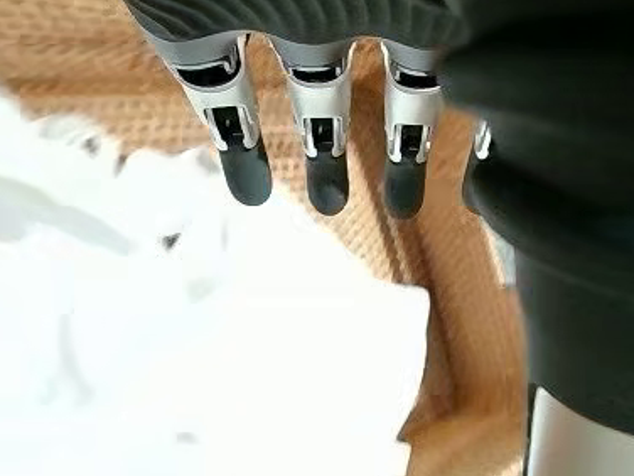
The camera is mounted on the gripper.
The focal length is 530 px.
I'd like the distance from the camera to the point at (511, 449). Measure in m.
Approximately 0.31 m
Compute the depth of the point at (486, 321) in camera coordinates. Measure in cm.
Approximately 37 cm
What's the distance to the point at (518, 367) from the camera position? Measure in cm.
Approximately 35 cm
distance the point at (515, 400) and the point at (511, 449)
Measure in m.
Approximately 0.04 m
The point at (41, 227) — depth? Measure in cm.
Approximately 21 cm
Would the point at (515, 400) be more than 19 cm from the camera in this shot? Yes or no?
Yes
